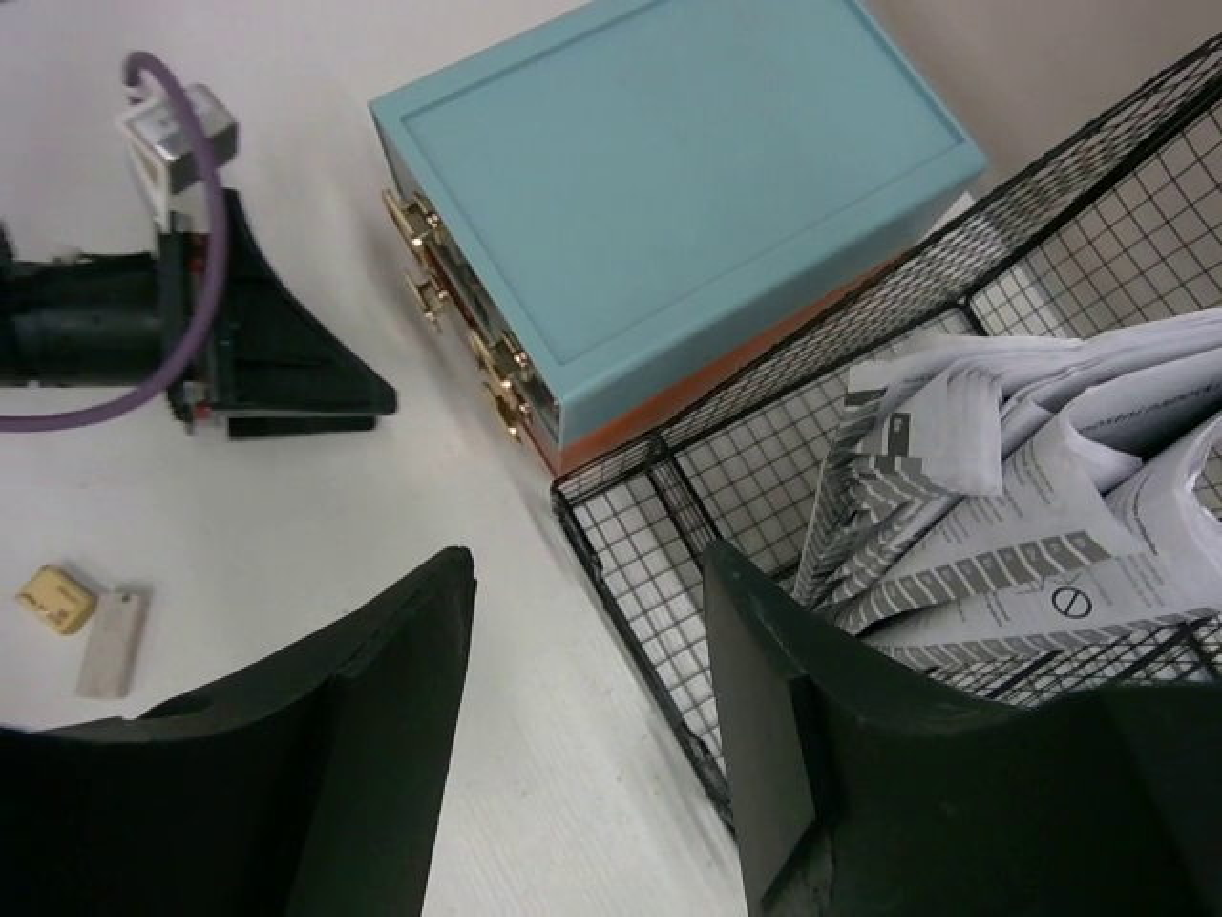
Question: For a two-finger grasp, how wide is the small beige eraser at (107, 663)?
Answer: 24 mm

Question: Before I go further, how long is the small beige eraser at (107, 663)?
Answer: 55 mm

Question: Please report the distance between the lens and the small beige eraser at (107, 663).
Answer: 387 mm

